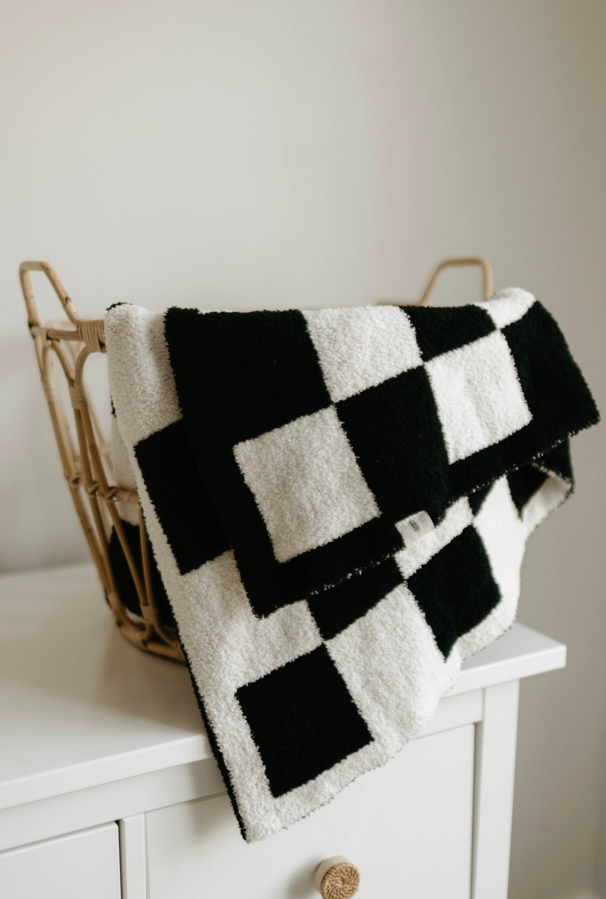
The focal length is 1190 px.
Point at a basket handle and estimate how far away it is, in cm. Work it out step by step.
Position in the image: (80, 325)
Opposite edges: (19, 266), (100, 352)
Span in pixels = √((100 − 19)² + (352 − 266)²) = 118 px
Real span ≈ 11.0 cm
Distance from the camera = focal length × real span ÷ span in pixels = 1190 × 11.0 ÷ 118 = 110.9 cm
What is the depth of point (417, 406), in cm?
105.3
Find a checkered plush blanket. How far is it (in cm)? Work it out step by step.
Position in the image: (339, 513)
Opposite edges: (245, 832), (411, 307)
Span in pixels = √((411 − 245)² + (832 − 307)²) = 551 px
Real span ≈ 48.5 cm
Distance from the camera = focal length × real span ÷ span in pixels = 1190 × 48.5 ÷ 551 = 104.7 cm
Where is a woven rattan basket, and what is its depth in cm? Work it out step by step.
Position in the image: (98, 463)
Opposite edges: (47, 265), (134, 643)
Span in pixels = √((134 − 47)² + (643 − 265)²) = 388 px
Real span ≈ 38.8 cm
Distance from the camera = focal length × real span ÷ span in pixels = 1190 × 38.8 ÷ 388 = 119.0 cm
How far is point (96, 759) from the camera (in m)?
1.021
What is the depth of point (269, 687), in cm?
105.8
